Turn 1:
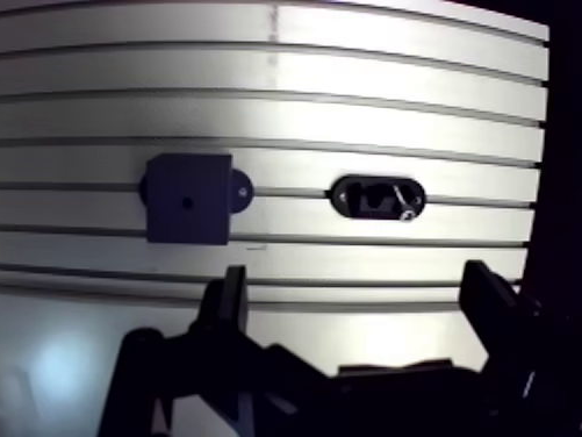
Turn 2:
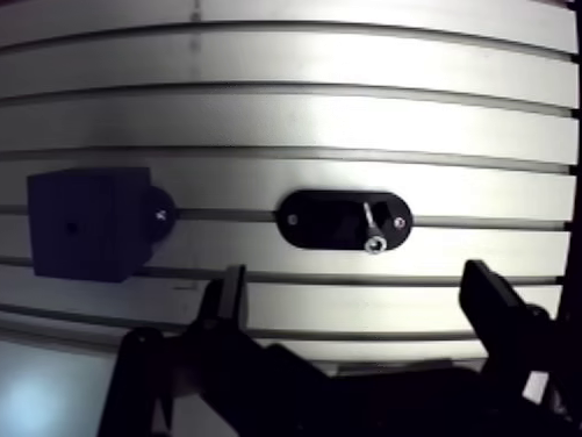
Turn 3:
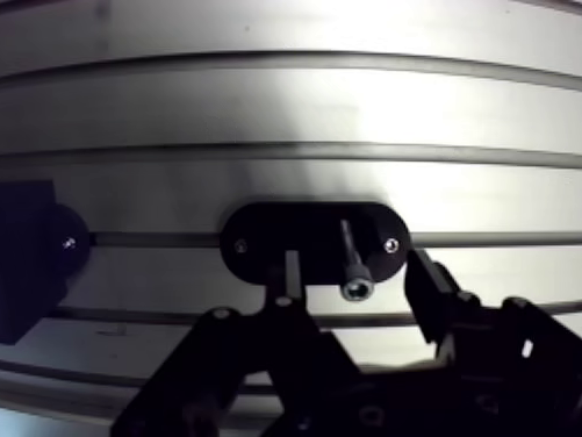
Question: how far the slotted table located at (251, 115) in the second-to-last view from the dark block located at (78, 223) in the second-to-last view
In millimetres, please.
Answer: 151 mm

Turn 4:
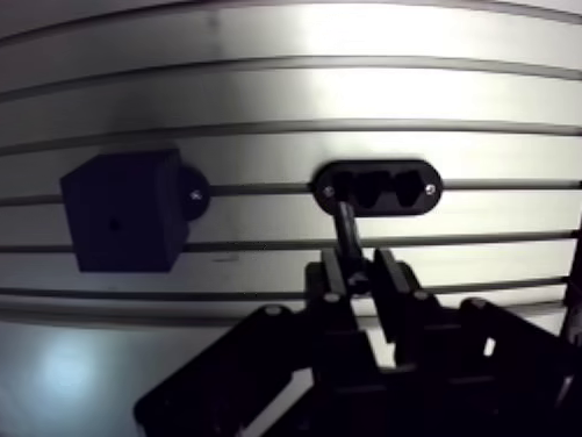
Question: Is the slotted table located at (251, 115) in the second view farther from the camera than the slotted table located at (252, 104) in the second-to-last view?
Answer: yes

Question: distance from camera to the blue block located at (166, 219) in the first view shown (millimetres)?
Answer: 390 mm

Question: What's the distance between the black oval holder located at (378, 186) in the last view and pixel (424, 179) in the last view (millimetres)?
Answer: 38 mm

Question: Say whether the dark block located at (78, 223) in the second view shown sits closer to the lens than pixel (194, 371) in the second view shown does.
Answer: no

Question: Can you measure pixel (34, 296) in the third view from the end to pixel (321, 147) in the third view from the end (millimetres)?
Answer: 297 mm

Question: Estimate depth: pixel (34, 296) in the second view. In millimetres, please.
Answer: 368 mm

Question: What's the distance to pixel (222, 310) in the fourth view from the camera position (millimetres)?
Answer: 403 mm

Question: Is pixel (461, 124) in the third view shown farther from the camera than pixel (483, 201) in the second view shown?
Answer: no

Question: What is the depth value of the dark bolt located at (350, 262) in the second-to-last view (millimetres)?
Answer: 208 mm

